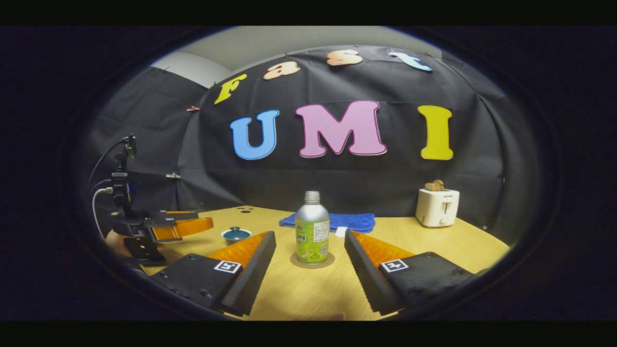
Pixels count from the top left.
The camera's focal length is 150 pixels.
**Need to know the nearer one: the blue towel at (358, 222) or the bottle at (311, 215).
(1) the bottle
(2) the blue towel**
(1)

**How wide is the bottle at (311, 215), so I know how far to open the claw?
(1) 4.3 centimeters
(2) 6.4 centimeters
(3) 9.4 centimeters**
(2)

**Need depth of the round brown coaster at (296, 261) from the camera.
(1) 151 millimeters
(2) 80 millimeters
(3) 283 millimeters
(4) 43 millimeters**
(3)

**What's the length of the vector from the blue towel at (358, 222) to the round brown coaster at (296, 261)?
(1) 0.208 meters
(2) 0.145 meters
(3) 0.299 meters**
(3)

